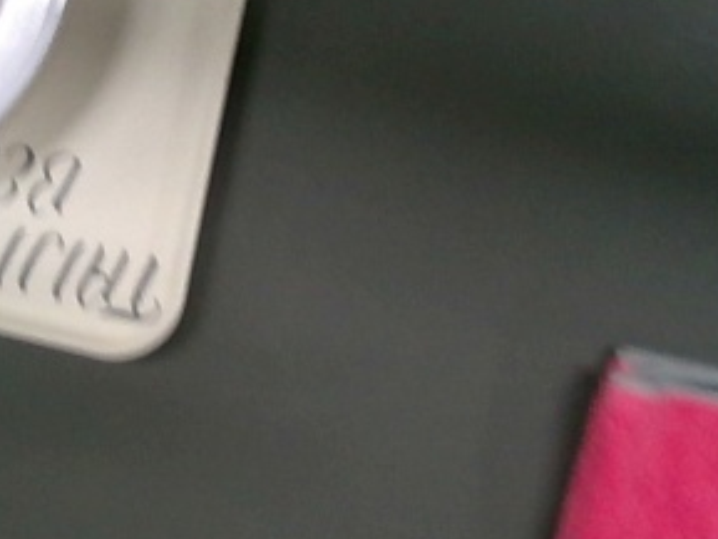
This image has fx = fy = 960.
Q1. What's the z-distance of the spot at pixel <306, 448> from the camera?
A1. The spot at pixel <306, 448> sits about 44.6 cm away.

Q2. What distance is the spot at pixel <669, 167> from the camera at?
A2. Roughly 43.2 cm.

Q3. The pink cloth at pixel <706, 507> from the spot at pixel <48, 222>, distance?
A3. Looks like 31.9 cm.

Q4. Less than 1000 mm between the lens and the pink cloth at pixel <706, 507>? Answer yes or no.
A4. Yes

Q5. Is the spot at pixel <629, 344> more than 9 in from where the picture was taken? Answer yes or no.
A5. Yes

